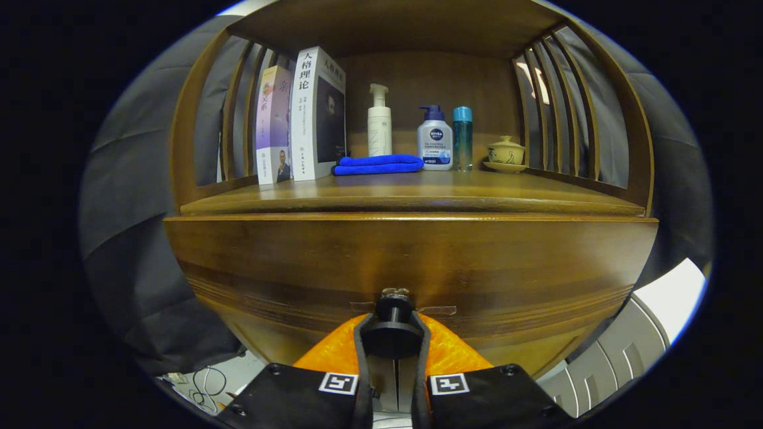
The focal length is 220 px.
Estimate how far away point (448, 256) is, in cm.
13.0
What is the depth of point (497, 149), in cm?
34.2
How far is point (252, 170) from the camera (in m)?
0.292
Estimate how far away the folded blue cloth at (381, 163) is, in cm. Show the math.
Real span ≈ 13.1 cm
Edges: (334, 166), (423, 162)
Apparent span = √((423 − 334)² + (166 − 162)²) = 89 px
Distance = focal length × real span ÷ apparent span = 220 × 13.1 ÷ 89 = 32.4 cm
